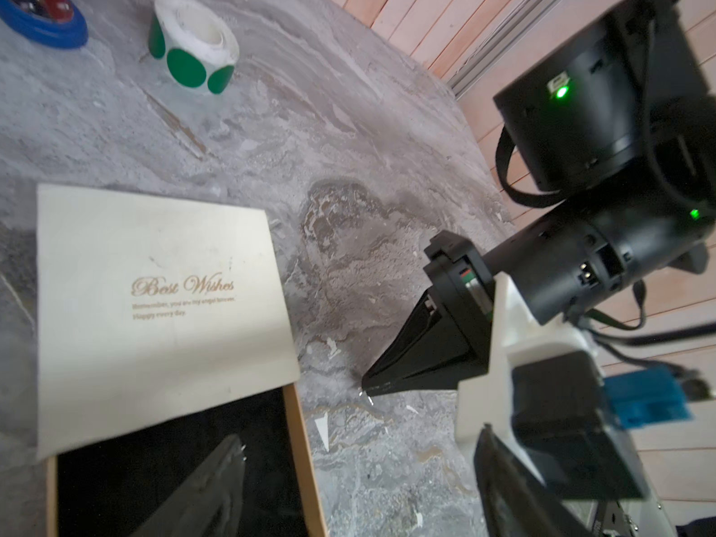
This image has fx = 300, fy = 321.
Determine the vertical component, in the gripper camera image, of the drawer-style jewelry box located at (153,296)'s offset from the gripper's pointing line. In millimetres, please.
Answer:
up: 25 mm
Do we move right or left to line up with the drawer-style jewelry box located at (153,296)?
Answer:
left
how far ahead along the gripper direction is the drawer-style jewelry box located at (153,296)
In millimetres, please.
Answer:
around 42 mm
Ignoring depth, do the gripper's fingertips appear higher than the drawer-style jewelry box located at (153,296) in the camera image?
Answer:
no
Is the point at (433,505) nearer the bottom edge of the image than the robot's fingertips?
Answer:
yes
